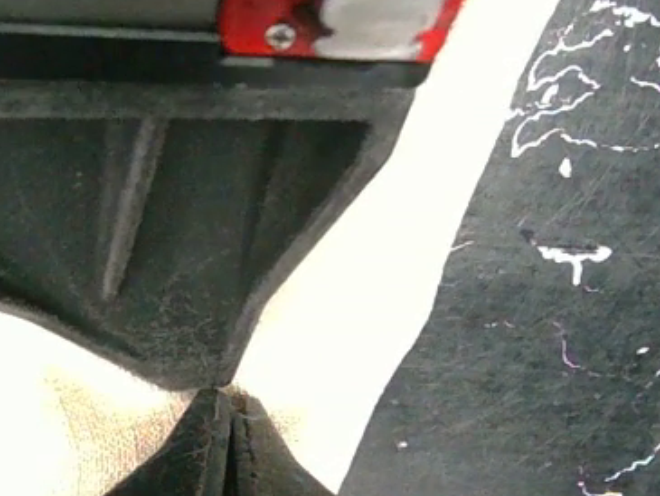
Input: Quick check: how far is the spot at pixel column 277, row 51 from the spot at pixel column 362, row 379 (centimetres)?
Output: 10.6 cm
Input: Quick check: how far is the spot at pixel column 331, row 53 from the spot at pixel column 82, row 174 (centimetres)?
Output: 3.6 cm
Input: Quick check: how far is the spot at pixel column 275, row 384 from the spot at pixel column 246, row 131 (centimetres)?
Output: 7.0 cm
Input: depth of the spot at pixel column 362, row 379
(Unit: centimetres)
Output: 16.0 cm
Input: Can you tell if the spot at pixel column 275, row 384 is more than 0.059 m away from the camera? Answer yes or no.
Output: yes
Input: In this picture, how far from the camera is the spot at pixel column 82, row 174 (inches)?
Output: 3.4 in
